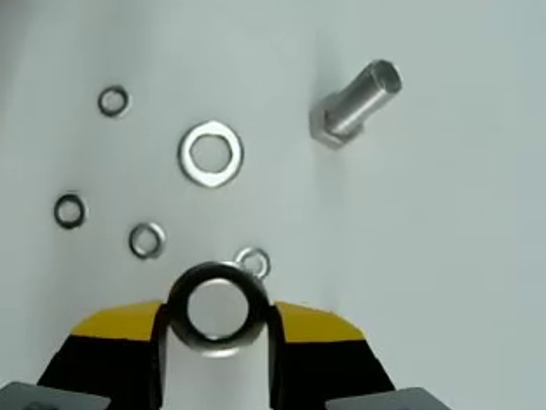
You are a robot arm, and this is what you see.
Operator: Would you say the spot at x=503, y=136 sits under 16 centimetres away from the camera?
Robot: No.
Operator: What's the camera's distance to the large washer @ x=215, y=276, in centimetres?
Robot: 13.3 centimetres.
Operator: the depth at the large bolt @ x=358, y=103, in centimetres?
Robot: 17.2 centimetres.
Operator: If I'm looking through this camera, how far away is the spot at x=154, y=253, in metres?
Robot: 0.184 metres.
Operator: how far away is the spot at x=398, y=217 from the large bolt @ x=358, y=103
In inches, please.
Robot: 3.3 inches.
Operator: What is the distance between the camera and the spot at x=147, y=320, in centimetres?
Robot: 9.4 centimetres.
